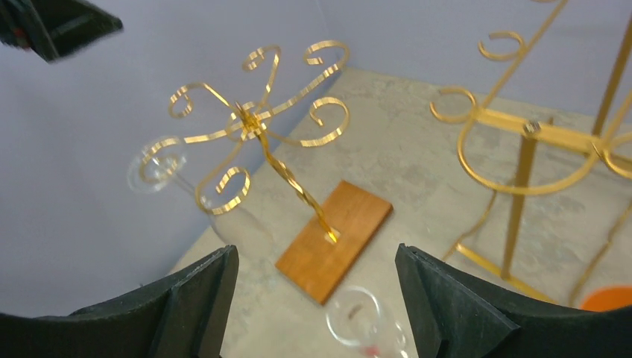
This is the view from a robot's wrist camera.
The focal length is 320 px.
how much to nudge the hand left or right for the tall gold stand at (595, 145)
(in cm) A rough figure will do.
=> Should be 17 cm to the right.
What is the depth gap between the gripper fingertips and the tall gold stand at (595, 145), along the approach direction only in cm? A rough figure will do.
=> Around 7 cm to go.
